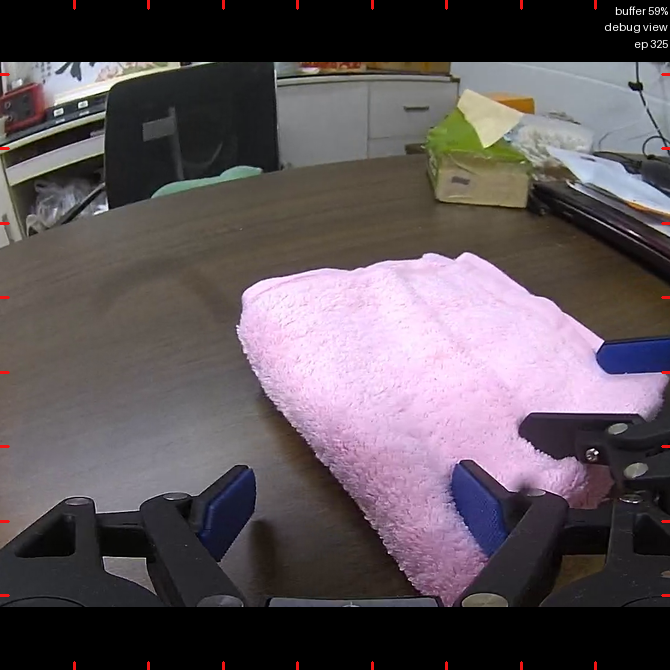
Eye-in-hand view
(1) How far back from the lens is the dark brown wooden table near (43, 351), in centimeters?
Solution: 24.2 centimetres.
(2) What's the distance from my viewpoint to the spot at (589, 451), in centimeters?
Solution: 13.1 centimetres.
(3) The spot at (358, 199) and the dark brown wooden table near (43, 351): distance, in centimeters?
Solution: 31.0 centimetres.
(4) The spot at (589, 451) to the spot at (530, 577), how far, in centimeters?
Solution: 8.6 centimetres.
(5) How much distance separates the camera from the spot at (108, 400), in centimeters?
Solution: 20.7 centimetres.
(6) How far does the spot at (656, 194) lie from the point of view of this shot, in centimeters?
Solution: 33.7 centimetres.
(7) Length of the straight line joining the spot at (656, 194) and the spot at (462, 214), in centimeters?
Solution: 20.3 centimetres.
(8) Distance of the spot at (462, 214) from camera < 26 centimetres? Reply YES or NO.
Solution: NO.
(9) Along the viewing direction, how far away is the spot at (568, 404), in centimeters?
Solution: 16.9 centimetres.
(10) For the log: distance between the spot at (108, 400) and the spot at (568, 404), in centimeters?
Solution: 21.8 centimetres.
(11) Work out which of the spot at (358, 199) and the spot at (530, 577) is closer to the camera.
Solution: The spot at (530, 577).
